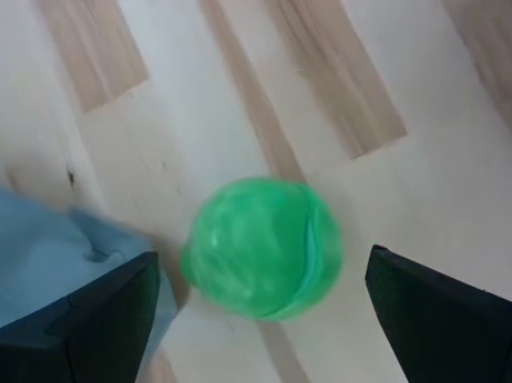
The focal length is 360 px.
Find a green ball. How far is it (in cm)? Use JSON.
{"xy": [262, 250], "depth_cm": 10.7}
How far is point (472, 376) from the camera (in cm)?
6.6
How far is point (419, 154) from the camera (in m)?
0.139
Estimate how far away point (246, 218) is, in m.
0.110
